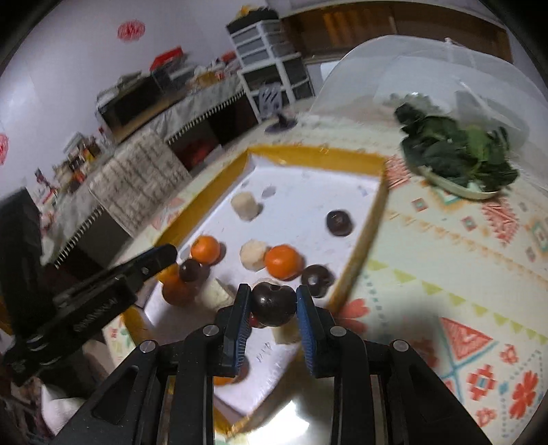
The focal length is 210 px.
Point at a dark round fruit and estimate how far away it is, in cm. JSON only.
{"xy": [273, 306], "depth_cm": 11.2}
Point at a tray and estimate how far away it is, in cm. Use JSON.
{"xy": [356, 260], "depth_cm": 16.8}
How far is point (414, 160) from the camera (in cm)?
21.6
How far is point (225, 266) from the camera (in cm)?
24.1
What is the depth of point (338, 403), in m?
0.045
